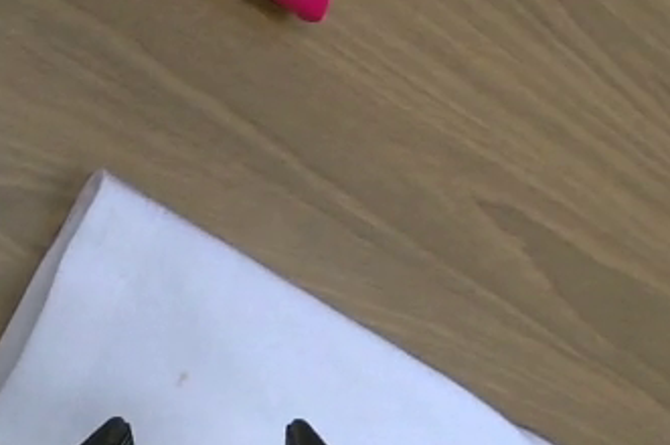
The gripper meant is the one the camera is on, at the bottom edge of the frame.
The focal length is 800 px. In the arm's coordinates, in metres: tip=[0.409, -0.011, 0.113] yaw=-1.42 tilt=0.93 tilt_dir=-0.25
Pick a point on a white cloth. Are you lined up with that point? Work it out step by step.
White cloth: pixel (144, 322)
Where the gripper would land if lowered vertically: (76, 391)
Gap right in the picture ≈ 0.021 m
Gap up in the picture ≈ 0.019 m
Picture right, in the arm's axes = (cos(yaw), sin(yaw)) = (cos(-1.42), sin(-1.42)) = (0.150, -0.989)
Picture up, in the arm's axes = (-sin(yaw), cos(yaw)) = (0.989, 0.150)
Move = gap right × picture right + gap up × picture up = 0.021 × (0.150, -0.989) + 0.019 × (0.989, 0.150) = (0.022, -0.018) m
Target = tip + move = (0.409, -0.011) + (0.022, -0.018) = (0.431, -0.029) m
Distance to move = √(0.022² + (-0.018)²) = 0.028 m
Lined up (within 0.02 m)? 0.028 ≥ 0.02, so no
